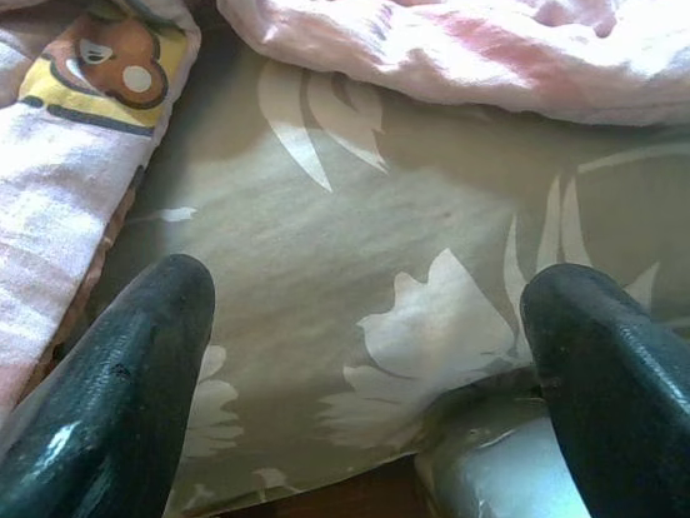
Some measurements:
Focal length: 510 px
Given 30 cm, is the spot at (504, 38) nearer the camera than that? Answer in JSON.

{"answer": true}

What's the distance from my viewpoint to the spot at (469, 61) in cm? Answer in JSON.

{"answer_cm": 16.2}

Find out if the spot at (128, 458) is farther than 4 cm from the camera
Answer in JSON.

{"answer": true}

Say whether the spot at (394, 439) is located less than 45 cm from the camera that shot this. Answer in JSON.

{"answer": true}

